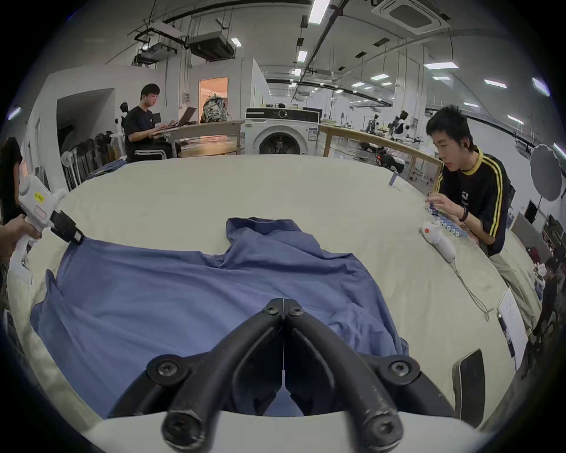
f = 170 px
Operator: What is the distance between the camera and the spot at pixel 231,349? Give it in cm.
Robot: approx. 6.3 cm
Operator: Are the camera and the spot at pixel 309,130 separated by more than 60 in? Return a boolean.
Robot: false
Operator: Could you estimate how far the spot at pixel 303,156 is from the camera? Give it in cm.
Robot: approx. 84.6 cm
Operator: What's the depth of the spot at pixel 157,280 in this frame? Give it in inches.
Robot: approx. 7.9 in
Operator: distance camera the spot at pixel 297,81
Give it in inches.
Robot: approx. 226.6 in
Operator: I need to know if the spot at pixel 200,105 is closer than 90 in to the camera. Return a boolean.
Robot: false
